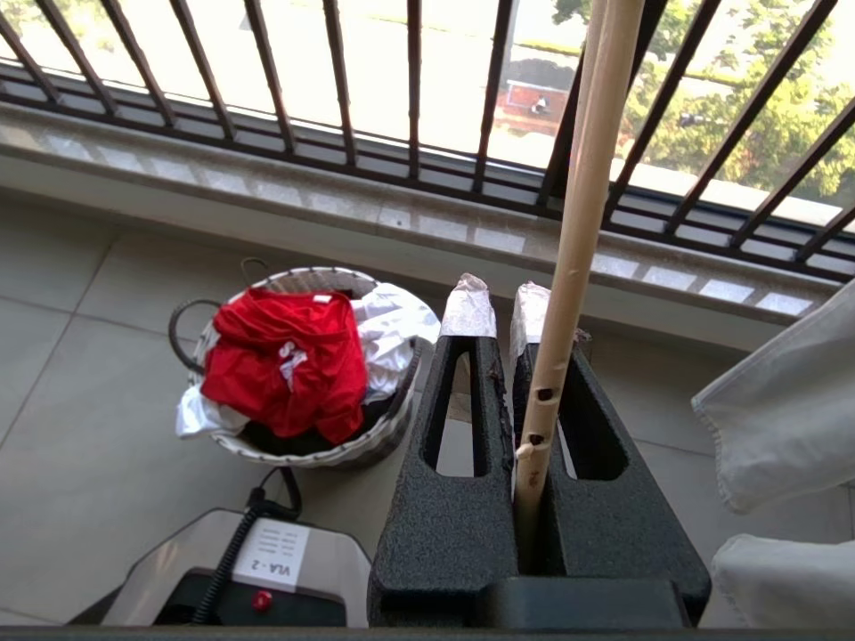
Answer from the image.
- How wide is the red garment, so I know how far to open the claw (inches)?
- Around 10.6 inches
